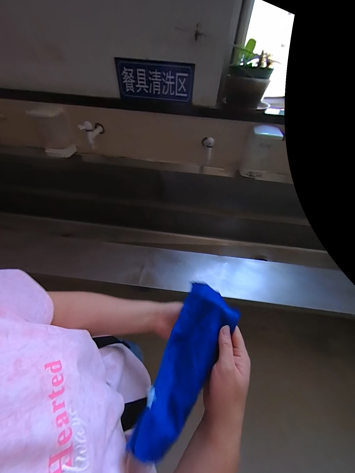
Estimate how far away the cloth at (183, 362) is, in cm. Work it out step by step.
Edge pixels: (219, 293), (140, 461)
True span ≈ 31.9 cm
Span in the image = √((219 - 140)² + (461 - 293)²) = 186 px
Focal length ≈ 170 px
Distance = focal length · true span / span in the image = 170 · 31.9 / 186 = 29.2 cm
